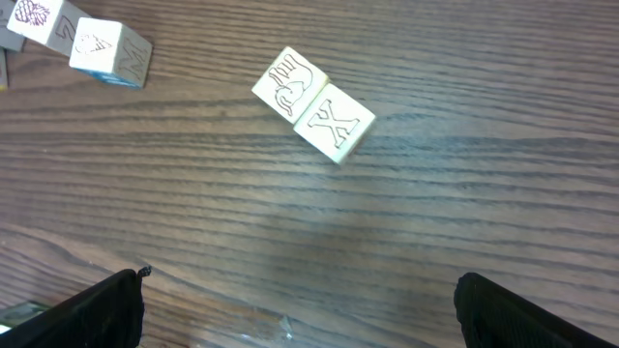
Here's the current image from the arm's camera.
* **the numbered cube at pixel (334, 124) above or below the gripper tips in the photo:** above
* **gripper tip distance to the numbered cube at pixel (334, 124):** 9 cm
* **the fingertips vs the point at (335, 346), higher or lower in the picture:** higher
